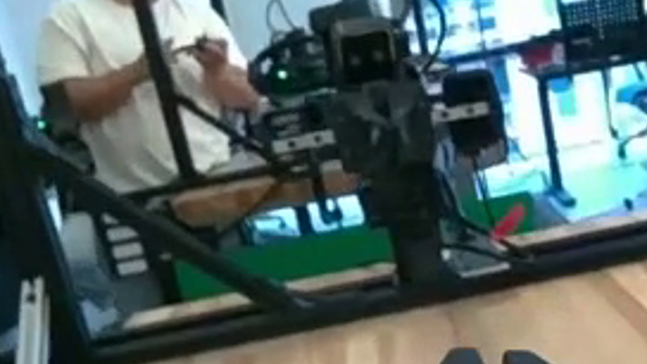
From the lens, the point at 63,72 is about 2.1 m away.
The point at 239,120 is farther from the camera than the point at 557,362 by 1.6 m.
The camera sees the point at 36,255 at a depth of 0.8 m.
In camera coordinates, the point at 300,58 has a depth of 0.7 m.
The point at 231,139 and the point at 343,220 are 0.4 m apart.
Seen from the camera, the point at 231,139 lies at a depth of 2.1 m.
